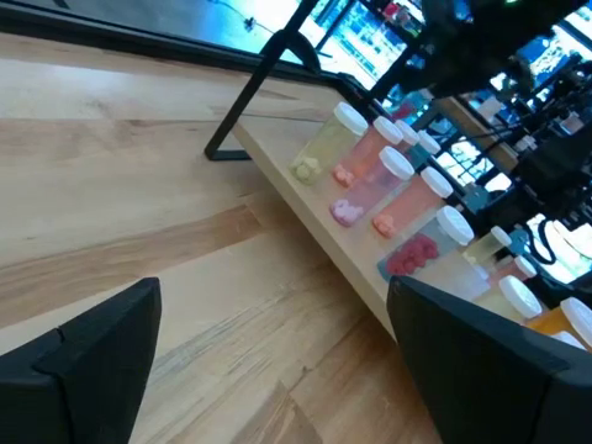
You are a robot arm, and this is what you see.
- For a two-finger grasp, how wide is the pale yellow bottle at 345,127 (inches)?
- 0.9 inches
- Kindly provide the distance between the pink bottle at 389,172 and the pale yellow bottle at 345,127. Measure in inches.
- 1.7 inches
- Please tell me the depth of the pink bottle at 389,172 as seen from the camera. Measure in inches.
- 10.6 inches
